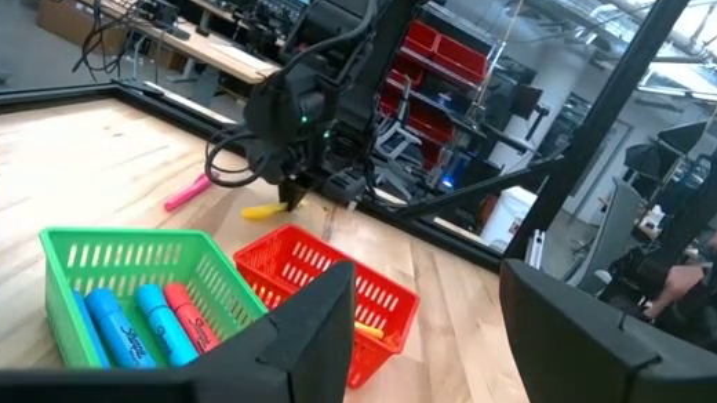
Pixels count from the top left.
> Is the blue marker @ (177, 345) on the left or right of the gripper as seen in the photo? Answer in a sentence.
Relative to my fingers, the blue marker @ (177, 345) is on my left.
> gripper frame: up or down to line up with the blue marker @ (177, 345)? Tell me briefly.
It's down.
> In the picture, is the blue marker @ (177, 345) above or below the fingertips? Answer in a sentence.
In the picture, the blue marker @ (177, 345) is below the fingertips.
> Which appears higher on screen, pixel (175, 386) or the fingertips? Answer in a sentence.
In the photo, the fingertips appear higher than pixel (175, 386).
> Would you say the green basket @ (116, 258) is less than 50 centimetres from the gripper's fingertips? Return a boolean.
true
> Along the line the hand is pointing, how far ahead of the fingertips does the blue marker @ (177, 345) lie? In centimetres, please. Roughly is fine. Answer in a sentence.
In the gripper's forward direction, the gap from the tips to the blue marker @ (177, 345) measures 15 centimetres.
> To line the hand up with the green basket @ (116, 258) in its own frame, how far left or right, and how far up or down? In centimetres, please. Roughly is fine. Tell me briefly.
The gripper should go 21 centimetres left and 9 centimetres down.
